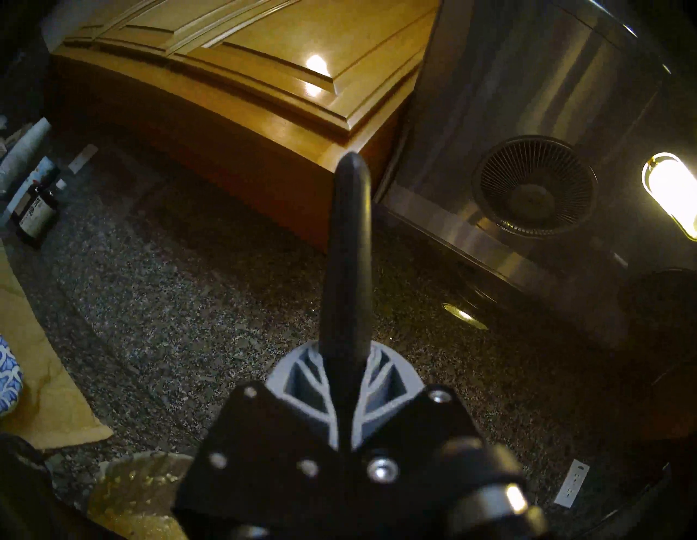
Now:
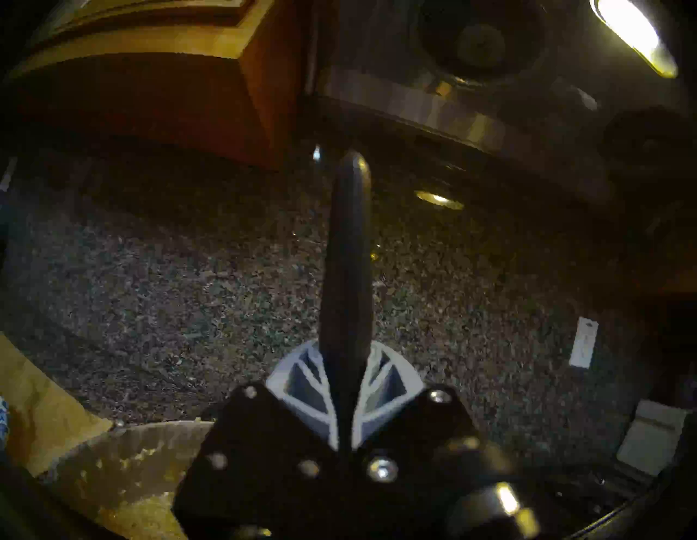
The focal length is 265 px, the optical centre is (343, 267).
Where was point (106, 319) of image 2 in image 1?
[132, 333]
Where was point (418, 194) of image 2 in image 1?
[446, 306]
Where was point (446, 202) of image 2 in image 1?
[470, 319]
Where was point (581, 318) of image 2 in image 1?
[574, 460]
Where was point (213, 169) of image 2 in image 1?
[277, 239]
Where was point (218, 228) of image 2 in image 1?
[265, 290]
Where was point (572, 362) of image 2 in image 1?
[557, 500]
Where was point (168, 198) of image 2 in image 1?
[230, 250]
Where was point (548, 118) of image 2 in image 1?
[577, 269]
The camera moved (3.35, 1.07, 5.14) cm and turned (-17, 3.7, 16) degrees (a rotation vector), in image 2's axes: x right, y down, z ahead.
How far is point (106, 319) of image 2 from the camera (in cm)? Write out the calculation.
In image 1: (132, 333)
Lens distortion: too large to triangulate
Depth by eye ≈ 47.2 cm
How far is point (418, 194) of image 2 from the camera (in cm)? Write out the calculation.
In image 1: (446, 306)
Lens distortion: small
Without the rotation = (446, 306) rotated by (17, -3.7, -16) degrees = (424, 200)
Disparity in x = 424 - 418 = 6 px, too small to triangulate
Depth by eye ≈ 52.7 cm
